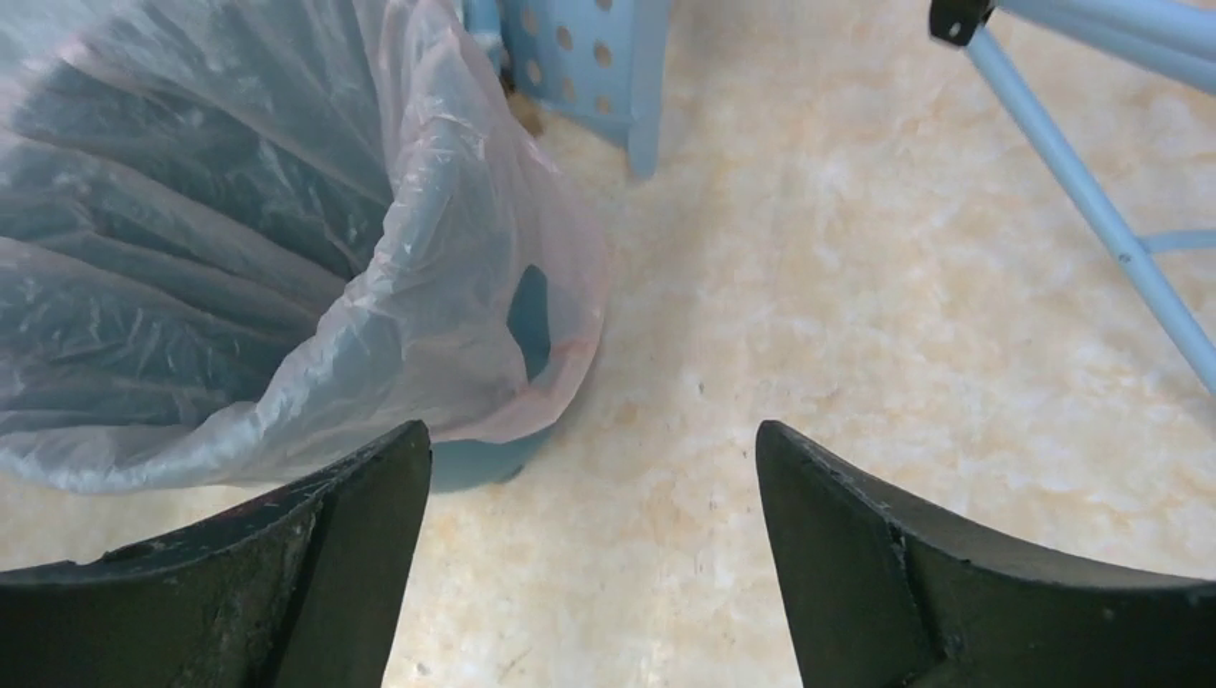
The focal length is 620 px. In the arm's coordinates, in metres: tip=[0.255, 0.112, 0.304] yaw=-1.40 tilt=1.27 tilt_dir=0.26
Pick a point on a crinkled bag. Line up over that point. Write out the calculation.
Crinkled bag: pixel (288, 207)
Where the gripper would land: (712, 540)
Error right in the picture ≈ -0.227 m
Error up in the picture ≈ 0.181 m
Picture right, in the arm's axes = (cos(yaw), sin(yaw)) = (cos(-1.40), sin(-1.40)) = (0.170, -0.985)
Picture up, in the arm's axes = (-sin(yaw), cos(yaw)) = (0.985, 0.170)
Move = error right × picture right + error up × picture up = -0.227 × (0.170, -0.985) + 0.181 × (0.985, 0.170) = (0.140, 0.254) m
New position = tip + move = (0.255, 0.112) + (0.140, 0.254) = (0.395, 0.366) m
Length of the move = √(0.140² + 0.254²) = 0.290 m
Lined up to begin with (within 0.02 m)? 0.290 ≥ 0.02, so no
